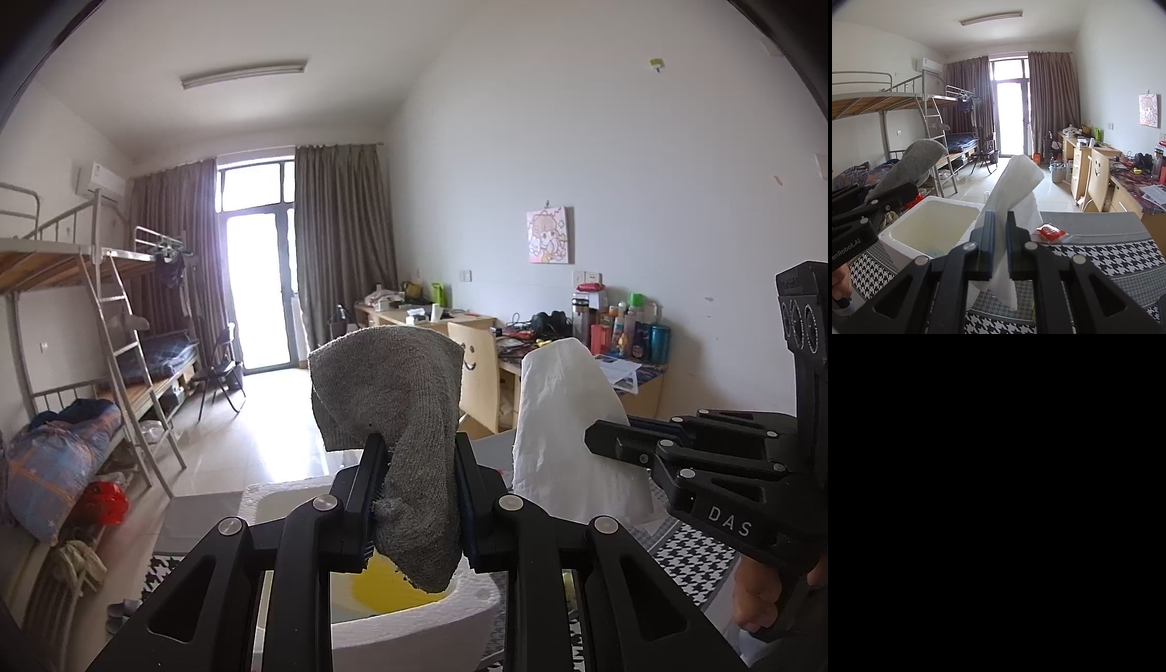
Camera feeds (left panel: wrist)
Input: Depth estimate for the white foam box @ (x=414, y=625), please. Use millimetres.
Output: 130 millimetres
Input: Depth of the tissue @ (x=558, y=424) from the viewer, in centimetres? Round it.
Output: 17 centimetres
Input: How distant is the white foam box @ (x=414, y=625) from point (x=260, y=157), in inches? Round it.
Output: 162 inches
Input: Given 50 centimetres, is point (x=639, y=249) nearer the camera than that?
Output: no
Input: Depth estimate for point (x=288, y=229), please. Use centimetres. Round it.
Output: 329 centimetres
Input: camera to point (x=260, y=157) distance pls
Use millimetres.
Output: 2831 millimetres
